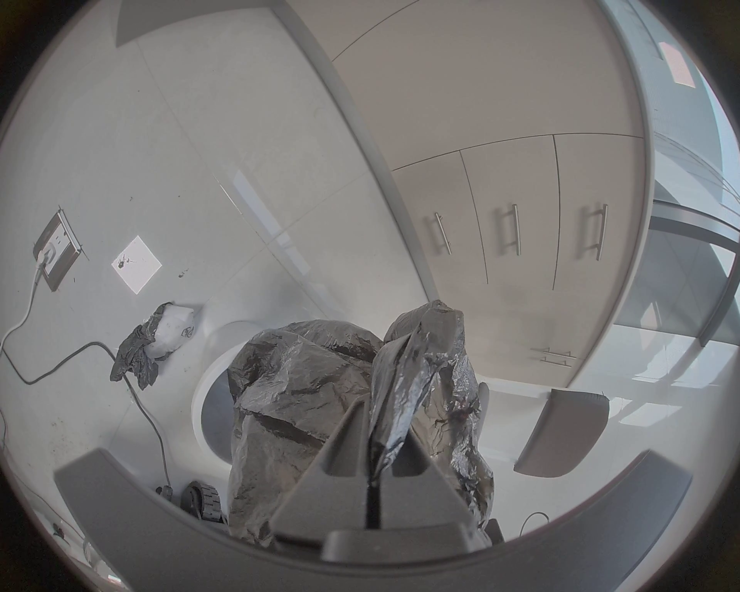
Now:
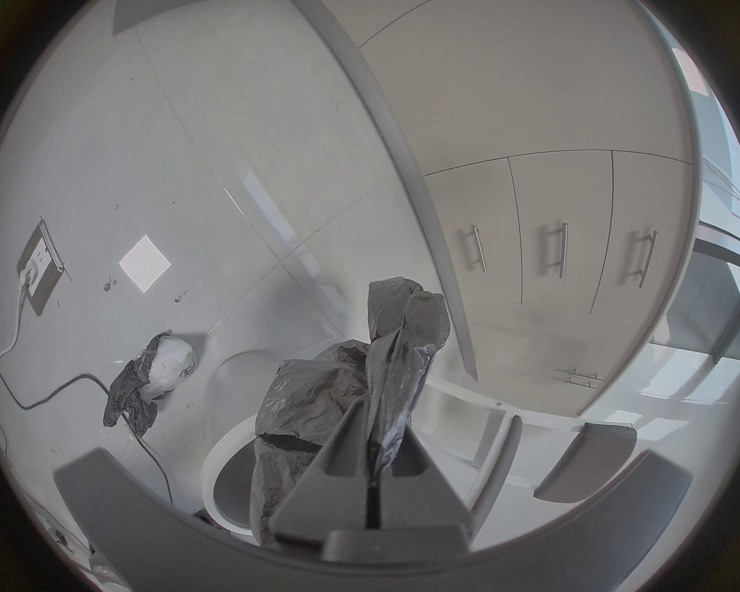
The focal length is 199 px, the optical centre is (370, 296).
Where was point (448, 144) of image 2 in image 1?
[409, 143]
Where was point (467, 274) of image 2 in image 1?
[436, 258]
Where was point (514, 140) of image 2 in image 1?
[464, 135]
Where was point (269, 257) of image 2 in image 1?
[257, 241]
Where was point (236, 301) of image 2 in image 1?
[229, 277]
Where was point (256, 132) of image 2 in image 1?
[245, 138]
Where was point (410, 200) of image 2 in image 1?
[383, 194]
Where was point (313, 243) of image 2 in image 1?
[294, 230]
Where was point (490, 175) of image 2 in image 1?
[446, 167]
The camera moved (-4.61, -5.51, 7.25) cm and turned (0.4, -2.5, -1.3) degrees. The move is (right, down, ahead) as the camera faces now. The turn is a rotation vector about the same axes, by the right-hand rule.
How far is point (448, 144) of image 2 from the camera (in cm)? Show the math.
Match in image 1: (409, 143)
Lens distortion: too large to triangulate
Depth by eye ≈ 37.3 cm
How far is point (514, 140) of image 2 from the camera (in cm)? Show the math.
Match in image 1: (464, 135)
Lens distortion: too large to triangulate
Depth by eye ≈ 27.9 cm
